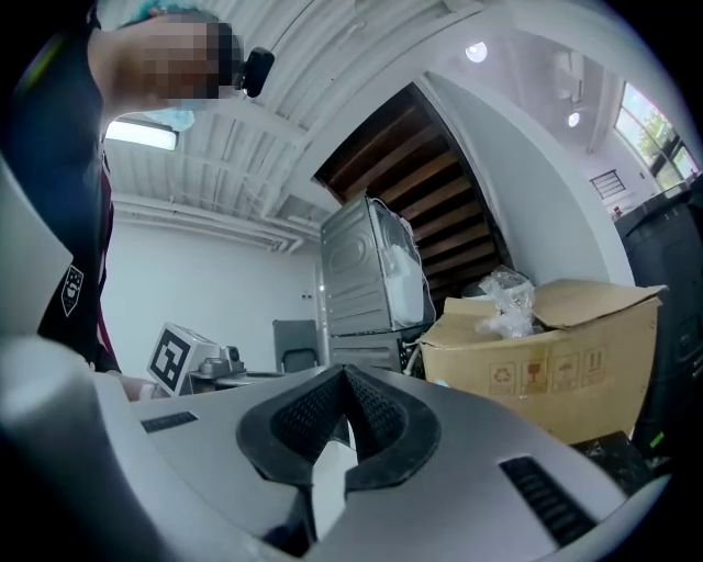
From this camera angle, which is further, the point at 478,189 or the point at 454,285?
the point at 454,285

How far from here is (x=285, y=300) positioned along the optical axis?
2.398m

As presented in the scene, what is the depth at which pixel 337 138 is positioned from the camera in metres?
1.156

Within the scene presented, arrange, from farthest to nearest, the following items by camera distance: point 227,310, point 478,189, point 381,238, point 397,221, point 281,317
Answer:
point 281,317 > point 227,310 > point 478,189 > point 397,221 > point 381,238

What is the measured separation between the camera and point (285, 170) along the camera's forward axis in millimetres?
1369

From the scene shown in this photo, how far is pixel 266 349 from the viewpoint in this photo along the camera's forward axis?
1.972m

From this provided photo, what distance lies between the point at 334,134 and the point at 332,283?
4.073ft

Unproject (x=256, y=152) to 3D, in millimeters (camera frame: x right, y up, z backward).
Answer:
(-974, 1317, -1313)

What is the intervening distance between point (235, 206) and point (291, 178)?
3.623 ft

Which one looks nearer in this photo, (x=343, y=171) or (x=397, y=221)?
(x=397, y=221)

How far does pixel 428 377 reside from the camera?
1.132 ft

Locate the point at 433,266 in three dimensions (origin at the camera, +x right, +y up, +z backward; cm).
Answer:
(110.9, 19.1, -211.2)

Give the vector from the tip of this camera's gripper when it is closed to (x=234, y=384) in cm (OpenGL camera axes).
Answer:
(-11.4, -5.5, -2.7)

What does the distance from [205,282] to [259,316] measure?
838 mm

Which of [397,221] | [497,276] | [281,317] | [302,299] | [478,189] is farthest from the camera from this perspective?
[302,299]

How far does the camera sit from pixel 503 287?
0.356 meters

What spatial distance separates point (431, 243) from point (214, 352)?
2.212 m

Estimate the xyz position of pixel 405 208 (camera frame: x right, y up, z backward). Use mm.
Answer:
(606, 807, -1717)

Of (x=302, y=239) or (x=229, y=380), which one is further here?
(x=302, y=239)

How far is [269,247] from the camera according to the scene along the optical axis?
238.8cm

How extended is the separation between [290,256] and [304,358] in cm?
163.7

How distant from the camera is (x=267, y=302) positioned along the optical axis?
2.205 metres

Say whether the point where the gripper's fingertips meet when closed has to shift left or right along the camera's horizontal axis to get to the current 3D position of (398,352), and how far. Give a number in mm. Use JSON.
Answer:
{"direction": "right", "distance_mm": 216}

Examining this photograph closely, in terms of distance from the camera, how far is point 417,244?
2.003 meters

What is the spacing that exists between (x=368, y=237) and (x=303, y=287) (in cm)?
202.8

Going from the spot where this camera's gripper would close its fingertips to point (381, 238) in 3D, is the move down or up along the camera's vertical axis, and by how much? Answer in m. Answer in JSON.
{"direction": "up", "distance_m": 0.283}

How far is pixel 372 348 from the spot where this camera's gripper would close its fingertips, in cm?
75.4
